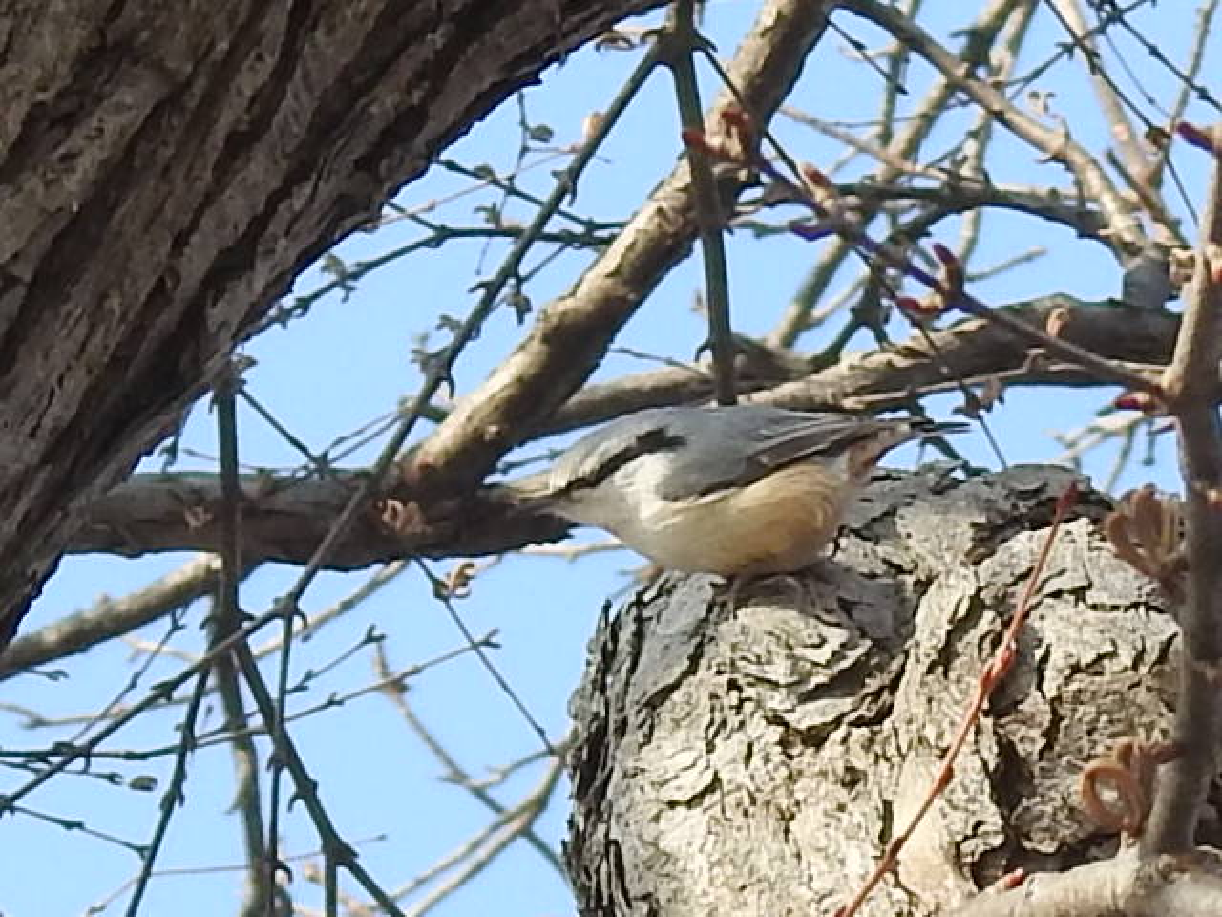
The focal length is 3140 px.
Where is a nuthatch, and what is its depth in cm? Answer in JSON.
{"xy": [722, 482], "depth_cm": 89.8}
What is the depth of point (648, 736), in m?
0.776
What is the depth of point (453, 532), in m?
1.048
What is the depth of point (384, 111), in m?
0.620
